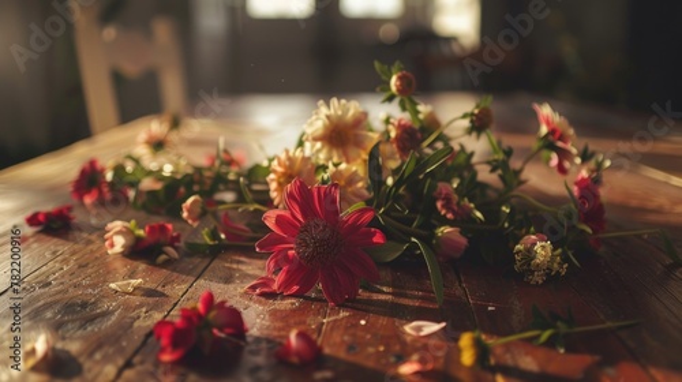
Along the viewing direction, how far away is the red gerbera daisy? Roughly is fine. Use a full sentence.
The z-distance from the camera to the red gerbera daisy is 71 centimetres.
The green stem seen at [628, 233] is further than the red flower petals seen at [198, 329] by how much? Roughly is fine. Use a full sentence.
The camera's distance to the green stem seen at [628, 233] is greater than its distance to the red flower petals seen at [198, 329] by 19 centimetres.
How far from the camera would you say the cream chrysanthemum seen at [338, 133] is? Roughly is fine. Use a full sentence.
From the look of it, the cream chrysanthemum seen at [338, 133] is 81 centimetres from the camera.
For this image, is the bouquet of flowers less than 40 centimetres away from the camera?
No.
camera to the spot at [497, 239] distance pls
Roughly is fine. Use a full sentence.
The range from the camera to the spot at [497, 239] is 79 centimetres.
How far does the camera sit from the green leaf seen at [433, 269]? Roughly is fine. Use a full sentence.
From where the picture was taken, the green leaf seen at [433, 269] is about 69 centimetres away.
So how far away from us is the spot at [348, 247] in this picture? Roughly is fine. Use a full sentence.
The depth at the spot at [348, 247] is 71 centimetres.
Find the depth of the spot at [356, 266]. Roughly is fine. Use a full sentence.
From the look of it, the spot at [356, 266] is 71 centimetres from the camera.
